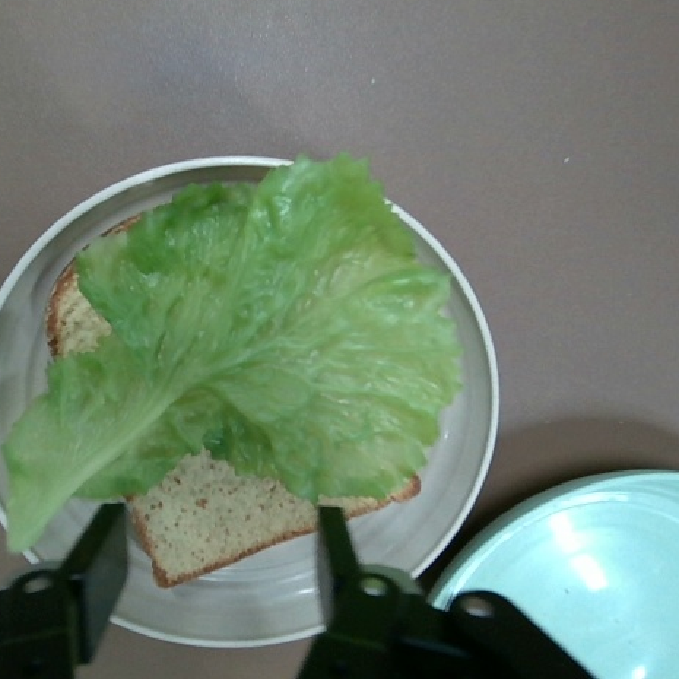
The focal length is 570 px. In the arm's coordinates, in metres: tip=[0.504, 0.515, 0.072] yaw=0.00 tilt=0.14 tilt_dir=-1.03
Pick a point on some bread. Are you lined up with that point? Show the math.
Bread: pixel (208, 517)
Going straight down, the gripper lands at: (221, 458)
Gap right in the picture ≈ -0.006 m
Gap up in the picture ≈ -0.028 m
Picture right, in the arm's axes = (cos(yaw), sin(yaw)) = (cos(0.00), sin(0.00)) = (1.000, 0.000)
Picture up, in the arm's axes = (-sin(yaw), cos(yaw)) = (0.000, 1.000)
Move = gap right × picture right + gap up × picture up = -0.006 × (1.000, 0.000) + (-0.028) × (0.000, 1.000) = (-0.006, -0.028) m
Target = tip + move = (0.504, 0.515) + (-0.006, -0.028) = (0.498, 0.487) m
Distance to move = √((-0.006)² + (-0.028)²) = 0.029 m
Lined up (within 0.02 m)? 0.029 ≥ 0.02, so no
